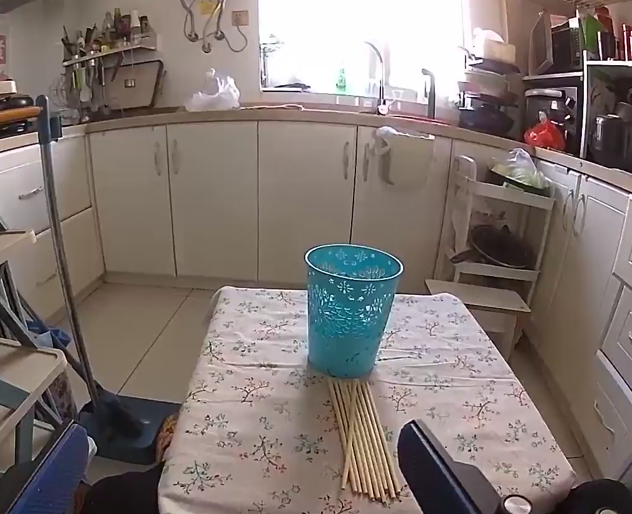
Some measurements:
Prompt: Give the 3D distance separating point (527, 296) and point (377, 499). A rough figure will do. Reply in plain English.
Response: 127 centimeters or so.

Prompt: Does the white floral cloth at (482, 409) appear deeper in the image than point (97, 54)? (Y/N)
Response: N

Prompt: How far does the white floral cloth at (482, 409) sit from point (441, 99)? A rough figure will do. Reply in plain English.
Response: Around 176 centimeters.

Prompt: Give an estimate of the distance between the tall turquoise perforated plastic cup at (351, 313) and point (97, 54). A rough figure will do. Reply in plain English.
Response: Straight line: 196 centimeters.

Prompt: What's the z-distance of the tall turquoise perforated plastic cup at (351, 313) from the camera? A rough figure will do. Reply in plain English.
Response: Close to 49 centimeters.

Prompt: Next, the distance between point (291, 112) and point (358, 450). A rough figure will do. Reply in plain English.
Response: Around 125 centimeters, point to point.

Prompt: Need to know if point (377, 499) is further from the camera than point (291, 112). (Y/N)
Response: N

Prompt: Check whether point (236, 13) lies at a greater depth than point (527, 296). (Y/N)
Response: Y

